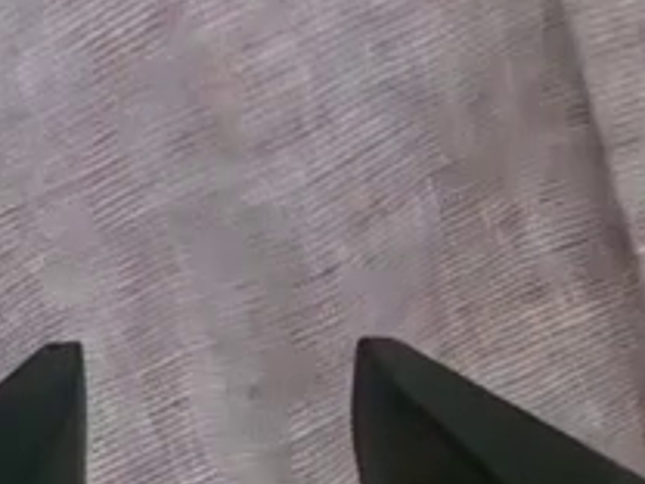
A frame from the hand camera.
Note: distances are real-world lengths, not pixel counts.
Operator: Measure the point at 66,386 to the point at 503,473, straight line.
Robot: Roughly 38 mm in a straight line.
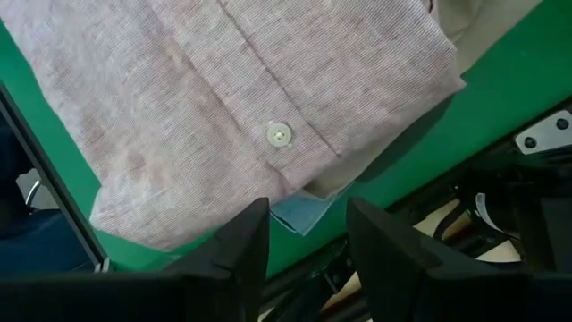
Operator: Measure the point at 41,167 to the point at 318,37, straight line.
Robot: Roughly 340 mm in a straight line.
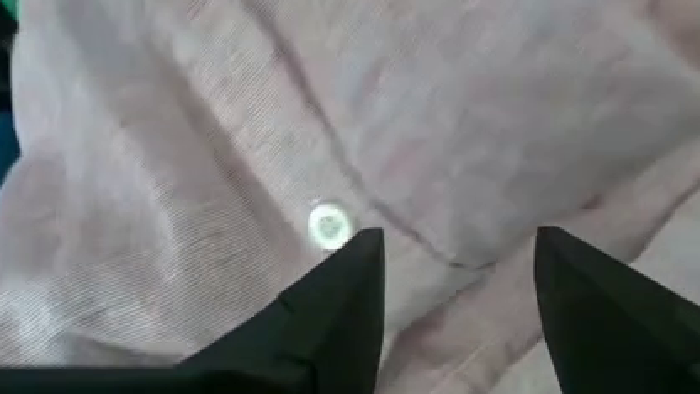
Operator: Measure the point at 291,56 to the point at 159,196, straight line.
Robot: Roughly 57 mm in a straight line.
